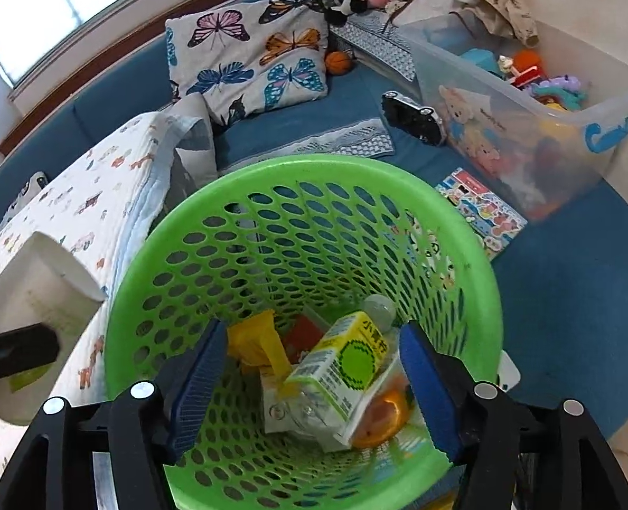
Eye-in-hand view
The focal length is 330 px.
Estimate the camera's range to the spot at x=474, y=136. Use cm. ~51.4 centimeters
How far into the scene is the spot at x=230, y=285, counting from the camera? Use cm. ~32.7 centimeters
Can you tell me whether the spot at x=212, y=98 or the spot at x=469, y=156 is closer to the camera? the spot at x=469, y=156
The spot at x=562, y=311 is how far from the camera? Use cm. ~38.2 centimeters
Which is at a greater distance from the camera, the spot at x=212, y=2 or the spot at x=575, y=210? the spot at x=212, y=2
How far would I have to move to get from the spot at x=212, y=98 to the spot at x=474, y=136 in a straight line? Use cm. ~84.6 centimeters
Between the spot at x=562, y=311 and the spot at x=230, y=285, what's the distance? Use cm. ~46.9 centimeters
